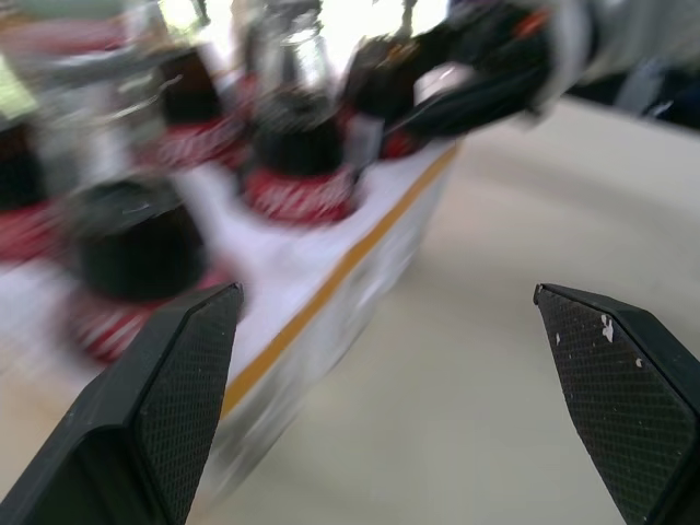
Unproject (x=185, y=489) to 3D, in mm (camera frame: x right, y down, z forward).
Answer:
(-27, 36, 69)

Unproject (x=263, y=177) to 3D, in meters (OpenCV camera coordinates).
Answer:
(-0.040, -0.040, 0.200)

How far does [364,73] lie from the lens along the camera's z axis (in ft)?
0.76

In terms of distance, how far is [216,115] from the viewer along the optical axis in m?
0.22

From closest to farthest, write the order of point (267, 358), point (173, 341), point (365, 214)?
1. point (173, 341)
2. point (267, 358)
3. point (365, 214)

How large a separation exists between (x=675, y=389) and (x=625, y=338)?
0.01m

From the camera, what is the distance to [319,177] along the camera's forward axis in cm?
19.8

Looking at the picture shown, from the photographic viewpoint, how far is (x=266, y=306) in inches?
6.37

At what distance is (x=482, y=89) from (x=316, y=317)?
141 mm

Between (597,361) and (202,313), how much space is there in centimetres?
7.3

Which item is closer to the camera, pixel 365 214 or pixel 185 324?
pixel 185 324

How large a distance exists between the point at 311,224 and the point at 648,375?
0.15m

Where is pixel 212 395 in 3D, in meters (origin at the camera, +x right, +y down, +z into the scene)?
(-0.026, 0.025, 0.083)

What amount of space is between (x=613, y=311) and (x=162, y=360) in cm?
7.5

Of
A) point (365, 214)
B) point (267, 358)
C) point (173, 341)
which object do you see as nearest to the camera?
point (173, 341)

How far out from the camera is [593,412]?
0.264 feet

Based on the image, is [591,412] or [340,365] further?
[340,365]

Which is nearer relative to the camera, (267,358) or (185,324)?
(185,324)

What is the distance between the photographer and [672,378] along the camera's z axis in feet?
0.20

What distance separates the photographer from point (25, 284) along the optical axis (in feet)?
0.50

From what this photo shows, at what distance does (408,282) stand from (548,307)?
204 mm

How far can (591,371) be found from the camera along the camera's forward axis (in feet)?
0.27

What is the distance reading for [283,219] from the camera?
203 millimetres
